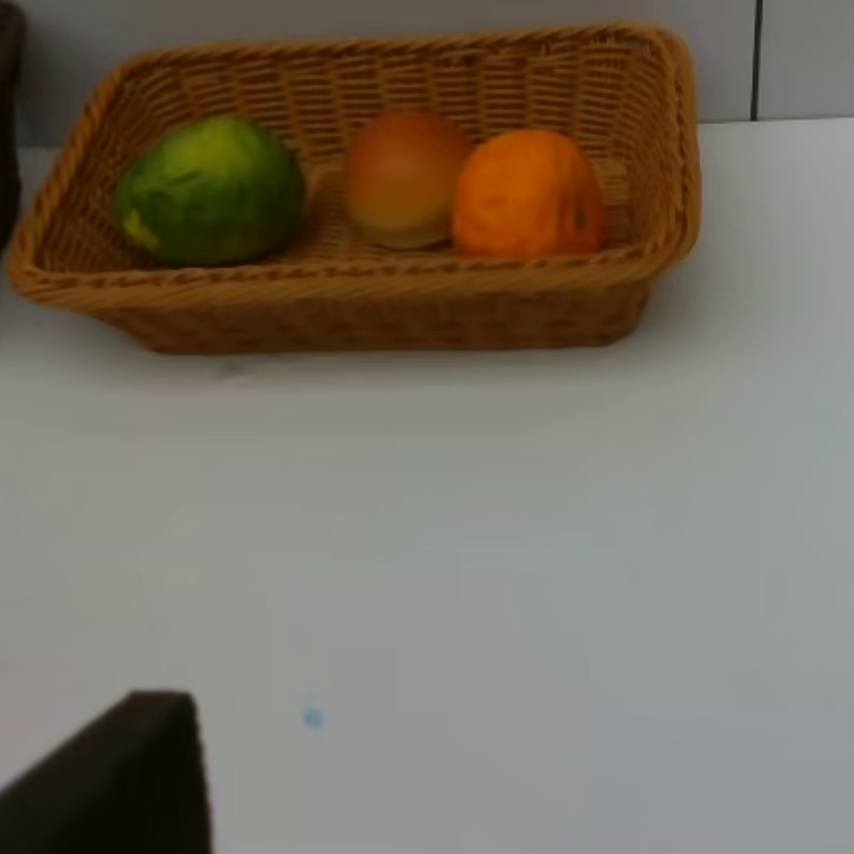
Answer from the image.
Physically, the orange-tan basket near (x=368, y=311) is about 300mm in length.
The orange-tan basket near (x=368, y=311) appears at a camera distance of 542mm.
